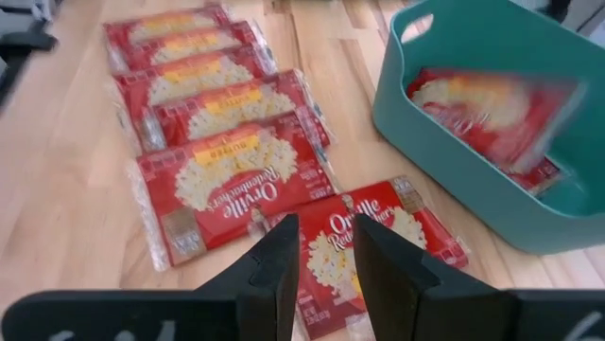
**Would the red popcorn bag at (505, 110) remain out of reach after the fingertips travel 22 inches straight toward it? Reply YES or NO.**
NO.

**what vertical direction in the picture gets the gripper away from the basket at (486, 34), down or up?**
Down.

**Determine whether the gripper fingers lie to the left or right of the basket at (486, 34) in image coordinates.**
Left.

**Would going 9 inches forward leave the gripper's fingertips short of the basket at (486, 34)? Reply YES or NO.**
YES.

